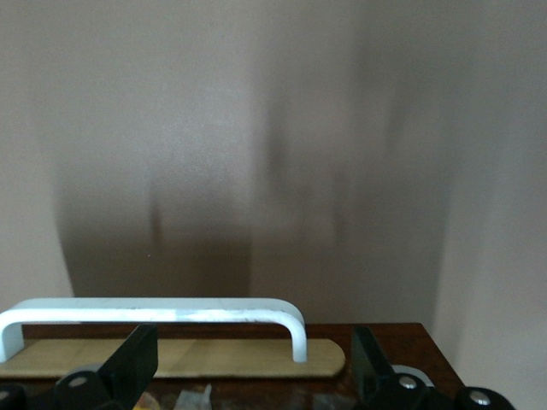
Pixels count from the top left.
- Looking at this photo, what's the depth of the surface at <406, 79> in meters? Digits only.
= 0.265
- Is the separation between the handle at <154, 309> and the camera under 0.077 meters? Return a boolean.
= false
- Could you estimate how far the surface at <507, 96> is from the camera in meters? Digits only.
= 0.267
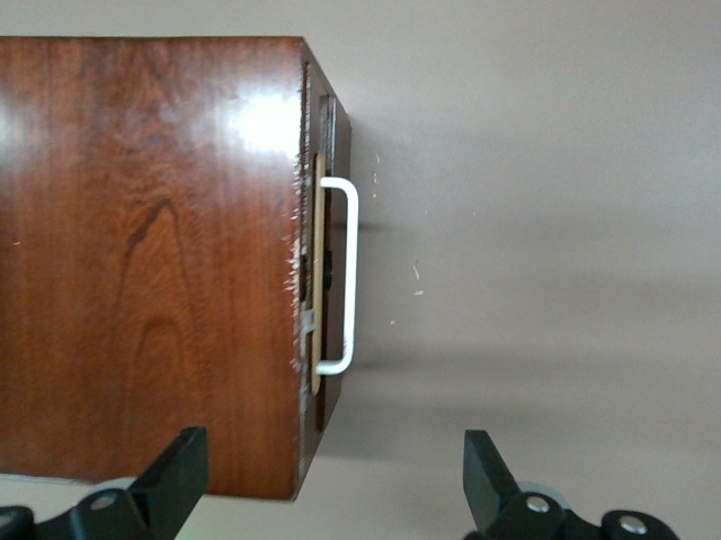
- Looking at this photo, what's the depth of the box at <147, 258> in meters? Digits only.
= 0.323
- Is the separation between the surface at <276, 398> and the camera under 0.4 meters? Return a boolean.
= true
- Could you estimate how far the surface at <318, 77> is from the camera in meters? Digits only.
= 0.340
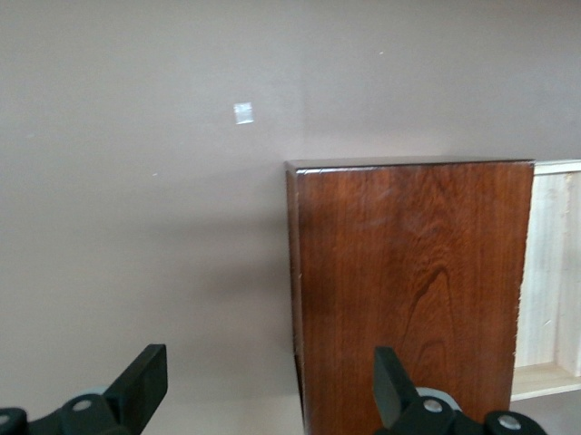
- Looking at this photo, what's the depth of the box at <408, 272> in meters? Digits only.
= 0.383
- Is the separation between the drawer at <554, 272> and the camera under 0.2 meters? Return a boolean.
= false
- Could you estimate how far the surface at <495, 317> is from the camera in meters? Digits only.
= 0.405
